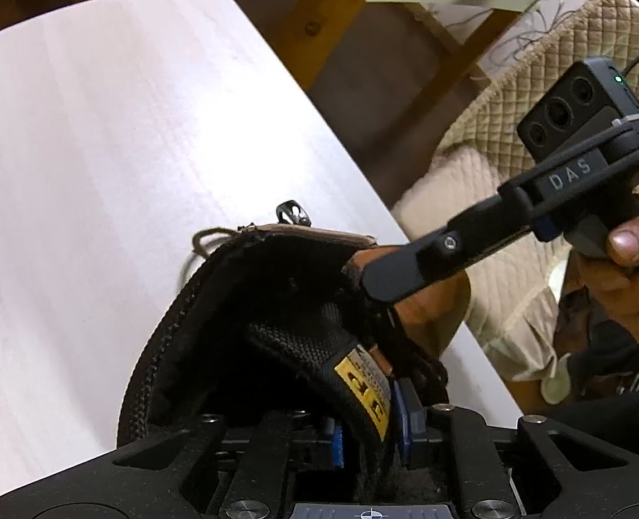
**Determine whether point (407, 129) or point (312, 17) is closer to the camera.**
Point (312, 17)

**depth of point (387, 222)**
35.5 centimetres

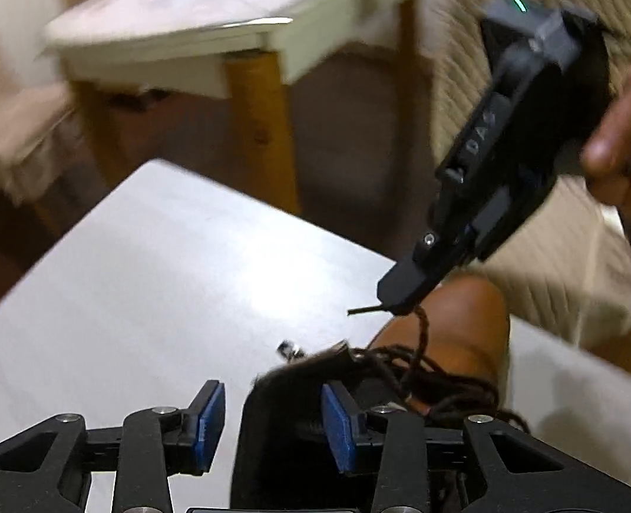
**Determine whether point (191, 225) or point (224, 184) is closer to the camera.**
Point (191, 225)

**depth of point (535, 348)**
34.5 centimetres

